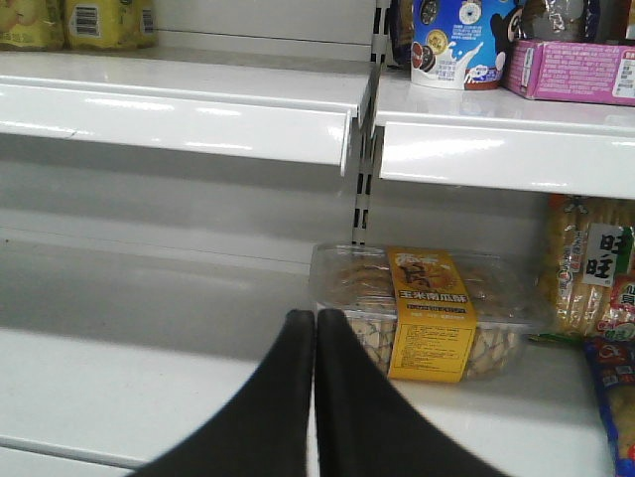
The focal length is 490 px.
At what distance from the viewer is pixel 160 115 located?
287 millimetres

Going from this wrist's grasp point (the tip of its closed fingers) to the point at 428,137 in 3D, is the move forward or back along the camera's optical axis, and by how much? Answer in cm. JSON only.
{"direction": "forward", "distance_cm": 12.1}

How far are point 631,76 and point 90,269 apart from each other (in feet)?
2.14

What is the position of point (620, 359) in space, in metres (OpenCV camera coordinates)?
(0.311, 0.139, 0.505)

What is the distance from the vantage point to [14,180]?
2.315 ft

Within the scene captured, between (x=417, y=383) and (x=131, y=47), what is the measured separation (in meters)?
0.46

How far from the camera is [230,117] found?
282mm

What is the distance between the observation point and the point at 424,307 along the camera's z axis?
0.47 meters

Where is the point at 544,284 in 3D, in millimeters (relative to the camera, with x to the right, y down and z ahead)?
(268, 72, 582)

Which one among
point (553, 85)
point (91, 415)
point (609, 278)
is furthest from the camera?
point (609, 278)

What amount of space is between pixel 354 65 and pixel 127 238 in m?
0.42

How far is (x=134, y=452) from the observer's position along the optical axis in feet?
1.34

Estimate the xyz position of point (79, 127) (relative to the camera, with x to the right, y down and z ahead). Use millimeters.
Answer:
(-144, -59, 295)

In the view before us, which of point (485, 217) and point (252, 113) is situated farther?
point (485, 217)

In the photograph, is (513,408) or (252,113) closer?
(252,113)

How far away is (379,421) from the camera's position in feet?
0.23

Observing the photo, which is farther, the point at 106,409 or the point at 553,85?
the point at 106,409

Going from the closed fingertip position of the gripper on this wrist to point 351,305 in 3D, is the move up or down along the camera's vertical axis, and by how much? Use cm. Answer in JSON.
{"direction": "down", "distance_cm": 5.0}

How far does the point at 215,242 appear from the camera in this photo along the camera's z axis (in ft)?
2.30

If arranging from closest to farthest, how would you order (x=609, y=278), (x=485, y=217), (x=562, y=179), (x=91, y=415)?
(x=562, y=179)
(x=91, y=415)
(x=609, y=278)
(x=485, y=217)

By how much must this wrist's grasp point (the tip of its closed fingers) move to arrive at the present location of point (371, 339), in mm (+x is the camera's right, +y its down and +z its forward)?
(53, 86, 370)

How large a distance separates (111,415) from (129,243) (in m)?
0.33

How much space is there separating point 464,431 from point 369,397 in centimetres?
42.1

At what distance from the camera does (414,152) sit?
0.799ft

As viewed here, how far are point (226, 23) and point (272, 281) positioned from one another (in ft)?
1.10

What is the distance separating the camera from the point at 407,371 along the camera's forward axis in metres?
0.49

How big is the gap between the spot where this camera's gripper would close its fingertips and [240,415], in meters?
0.05
